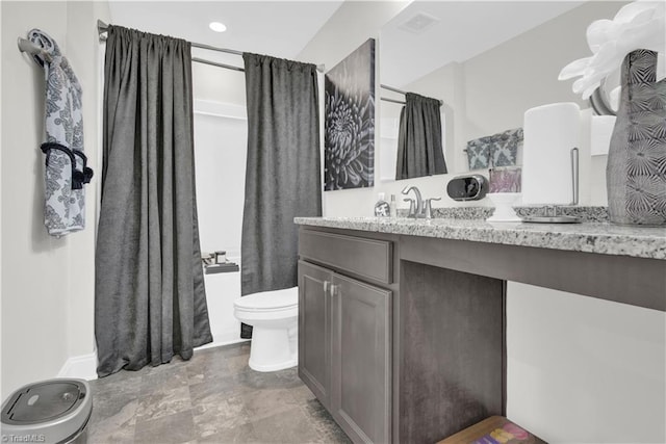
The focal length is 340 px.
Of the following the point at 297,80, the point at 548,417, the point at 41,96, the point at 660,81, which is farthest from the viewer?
the point at 297,80

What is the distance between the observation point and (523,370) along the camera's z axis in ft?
4.26

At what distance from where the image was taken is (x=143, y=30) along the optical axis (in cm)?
267

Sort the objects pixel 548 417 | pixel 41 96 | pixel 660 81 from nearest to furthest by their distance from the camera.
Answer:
1. pixel 660 81
2. pixel 548 417
3. pixel 41 96

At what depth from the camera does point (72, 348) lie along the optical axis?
199cm

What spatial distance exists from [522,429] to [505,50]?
57.5 inches

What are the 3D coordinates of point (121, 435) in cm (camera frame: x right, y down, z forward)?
(-91, 91, 148)

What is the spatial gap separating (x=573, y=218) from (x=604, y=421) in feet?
2.24

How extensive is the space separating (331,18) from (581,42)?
73.8 inches

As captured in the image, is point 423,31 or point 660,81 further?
point 423,31

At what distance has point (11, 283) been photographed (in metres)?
1.30

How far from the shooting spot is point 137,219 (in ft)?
7.05

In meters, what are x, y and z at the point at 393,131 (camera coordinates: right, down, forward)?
(0.35, -0.52, 2.00)

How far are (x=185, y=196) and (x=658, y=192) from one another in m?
2.24

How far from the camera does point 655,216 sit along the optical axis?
0.74 metres

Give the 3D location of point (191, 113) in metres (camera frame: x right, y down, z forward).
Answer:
(-0.95, -0.73, 2.33)

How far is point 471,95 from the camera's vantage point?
1.51 metres

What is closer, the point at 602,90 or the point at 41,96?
the point at 602,90

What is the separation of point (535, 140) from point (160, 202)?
6.88 feet

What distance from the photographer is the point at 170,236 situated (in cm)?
219

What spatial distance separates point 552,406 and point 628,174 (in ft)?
2.91

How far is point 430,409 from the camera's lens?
1.13 meters

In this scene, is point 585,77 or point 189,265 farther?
point 189,265
